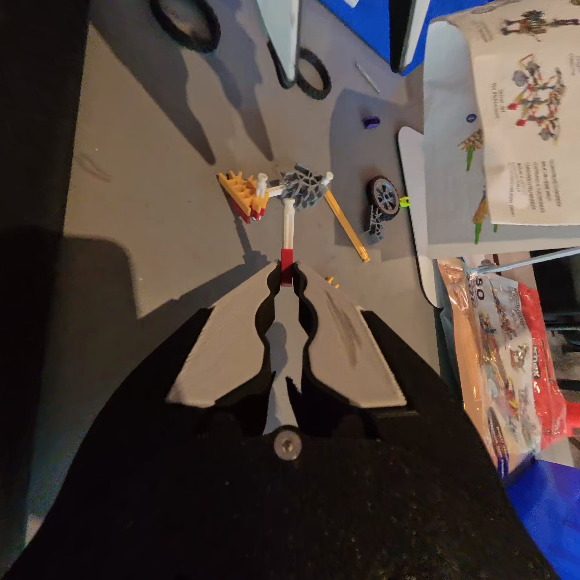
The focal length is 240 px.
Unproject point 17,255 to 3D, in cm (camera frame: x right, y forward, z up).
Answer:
(-10.7, 9.6, 1.3)

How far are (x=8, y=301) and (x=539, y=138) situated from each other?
254 mm

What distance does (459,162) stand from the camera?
0.20m

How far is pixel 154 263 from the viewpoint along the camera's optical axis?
13.6 cm

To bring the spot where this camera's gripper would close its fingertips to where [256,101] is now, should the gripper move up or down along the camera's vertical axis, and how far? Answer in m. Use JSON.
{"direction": "up", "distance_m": 0.134}

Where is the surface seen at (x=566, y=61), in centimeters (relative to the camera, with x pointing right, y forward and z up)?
(15.1, 13.3, 12.5)

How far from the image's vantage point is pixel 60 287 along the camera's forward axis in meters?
0.11

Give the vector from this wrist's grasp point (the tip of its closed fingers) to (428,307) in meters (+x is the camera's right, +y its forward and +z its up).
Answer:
(0.151, 0.114, -0.034)

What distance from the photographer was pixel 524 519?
9.46 inches

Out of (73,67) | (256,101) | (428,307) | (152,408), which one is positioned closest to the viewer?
(152,408)

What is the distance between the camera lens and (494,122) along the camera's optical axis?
130mm

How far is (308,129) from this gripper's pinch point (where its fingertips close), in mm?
145

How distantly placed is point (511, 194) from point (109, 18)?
24.9 centimetres

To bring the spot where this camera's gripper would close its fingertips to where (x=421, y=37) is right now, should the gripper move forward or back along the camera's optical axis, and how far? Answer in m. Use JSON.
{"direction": "forward", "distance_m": 0.127}

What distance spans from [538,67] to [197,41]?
20.8cm

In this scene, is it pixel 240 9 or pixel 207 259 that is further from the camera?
pixel 240 9

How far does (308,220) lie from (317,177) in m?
0.03

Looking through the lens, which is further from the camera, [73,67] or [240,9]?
[240,9]

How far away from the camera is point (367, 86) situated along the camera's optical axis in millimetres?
279

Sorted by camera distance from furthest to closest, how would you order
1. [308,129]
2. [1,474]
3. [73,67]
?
[308,129] → [73,67] → [1,474]

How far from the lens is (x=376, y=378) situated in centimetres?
7.0

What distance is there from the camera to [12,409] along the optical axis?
0.299ft

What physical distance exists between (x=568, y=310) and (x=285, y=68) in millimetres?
1410

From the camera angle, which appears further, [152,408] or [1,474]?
[1,474]

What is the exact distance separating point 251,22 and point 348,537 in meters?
0.31

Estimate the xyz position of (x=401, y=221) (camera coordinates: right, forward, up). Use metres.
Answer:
(0.123, 0.268, 0.075)

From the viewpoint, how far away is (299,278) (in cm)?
12.3
